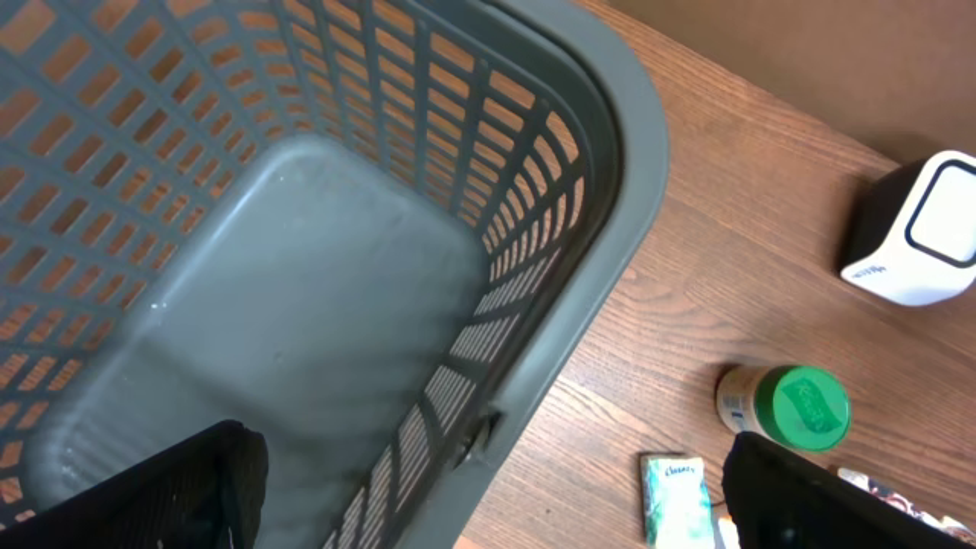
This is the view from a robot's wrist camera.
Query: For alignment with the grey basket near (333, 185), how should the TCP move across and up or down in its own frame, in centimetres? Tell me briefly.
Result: It's 13.8cm left and 4.8cm down.
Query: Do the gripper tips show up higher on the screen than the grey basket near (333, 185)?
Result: No.
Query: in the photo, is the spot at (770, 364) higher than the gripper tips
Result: Yes.
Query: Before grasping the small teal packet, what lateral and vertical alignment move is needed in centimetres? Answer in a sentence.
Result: The in-plane displacement between the gripper axis and the small teal packet amounts to 15.7cm right and 26.5cm down.
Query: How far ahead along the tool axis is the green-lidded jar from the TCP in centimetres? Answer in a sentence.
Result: Counting only the direction the gripper points, the green-lidded jar is ahead of the jaw tips by 23.1cm.
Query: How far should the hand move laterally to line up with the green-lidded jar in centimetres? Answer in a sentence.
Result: The arm's lateral step to align the jaws with the green-lidded jar is 23.0cm right.
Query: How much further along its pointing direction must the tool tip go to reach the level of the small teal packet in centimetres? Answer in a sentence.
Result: Depth-wise, along the approach, the small teal packet lies in front of the fingers by 23.2cm.
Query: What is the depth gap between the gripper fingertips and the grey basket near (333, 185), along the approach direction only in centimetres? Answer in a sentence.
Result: Moving straight along its axis, the tool tip reaches the level of the grey basket after 35.6cm.
